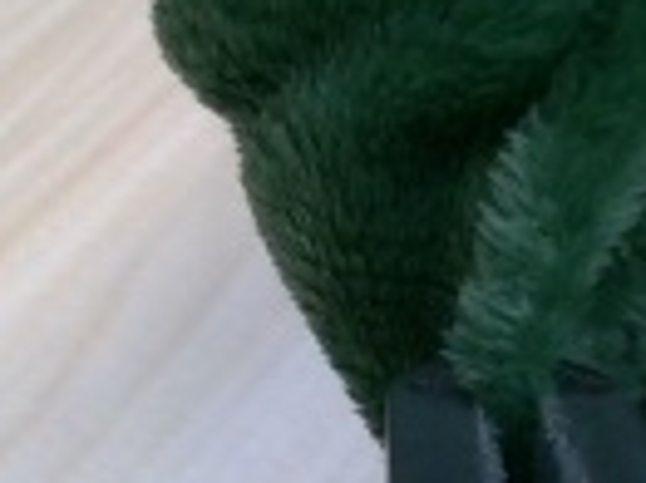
### From the camera's viewpoint, is the spot at (125, 431) closer in than the spot at (520, 436)? Reply YES or NO.
NO

### From the camera's viewpoint, is the spot at (239, 239) closer in than the spot at (525, 411)? Reply YES or NO.
NO

### Tell me if the spot at (61, 308) is beyond 100mm from the camera. Reply YES or NO.
YES

### How far apart, point to point, are the spot at (125, 431) and the spot at (61, 308)?
36mm

### Please report the distance between the lens and the spot at (278, 455).
219mm

